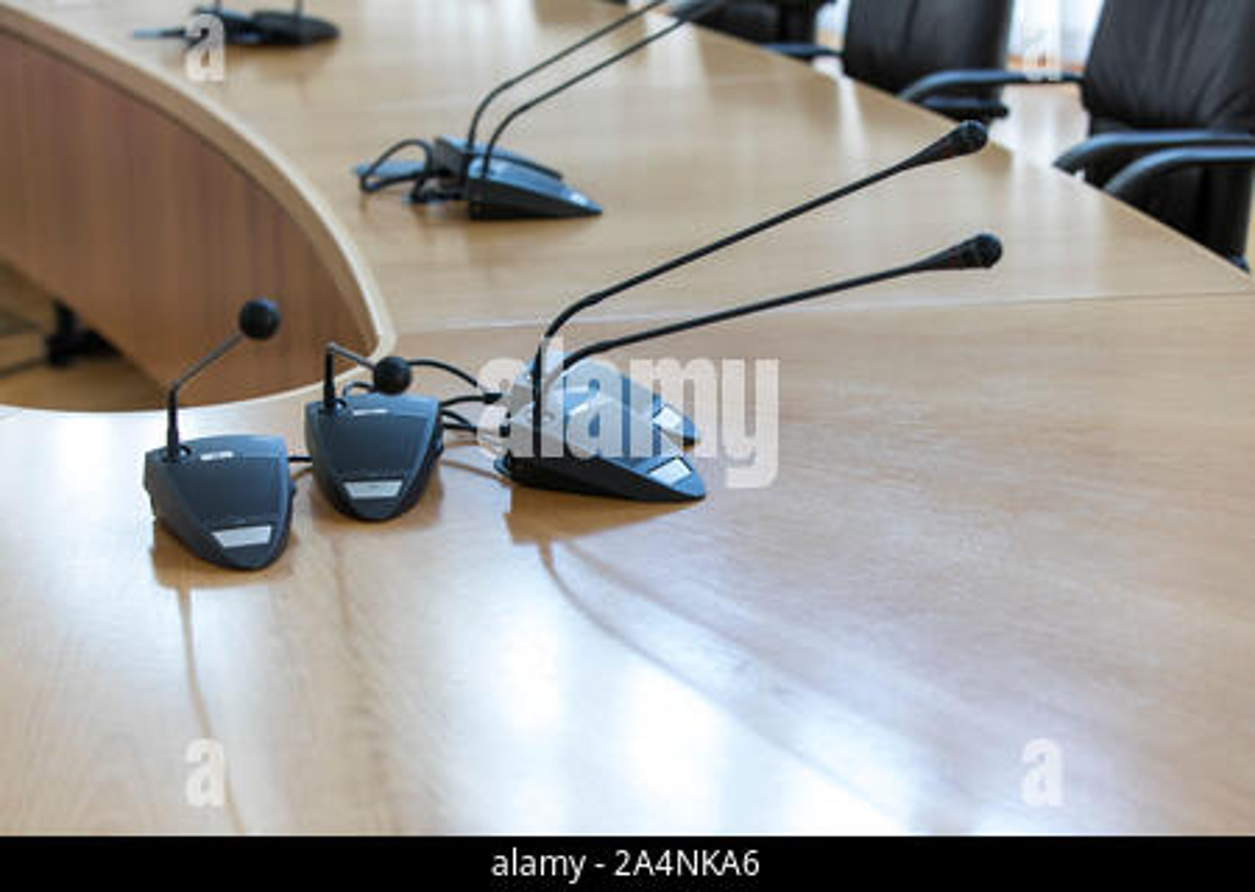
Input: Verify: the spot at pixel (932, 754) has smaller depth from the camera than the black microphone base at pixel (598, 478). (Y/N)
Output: Y
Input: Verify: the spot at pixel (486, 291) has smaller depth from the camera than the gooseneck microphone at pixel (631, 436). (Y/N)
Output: N
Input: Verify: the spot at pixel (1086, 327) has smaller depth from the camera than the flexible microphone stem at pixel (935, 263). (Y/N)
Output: N
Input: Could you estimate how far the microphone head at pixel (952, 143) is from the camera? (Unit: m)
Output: 1.70m
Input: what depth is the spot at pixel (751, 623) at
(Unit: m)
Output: 1.59m
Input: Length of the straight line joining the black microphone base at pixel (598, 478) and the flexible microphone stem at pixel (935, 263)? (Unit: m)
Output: 0.30m
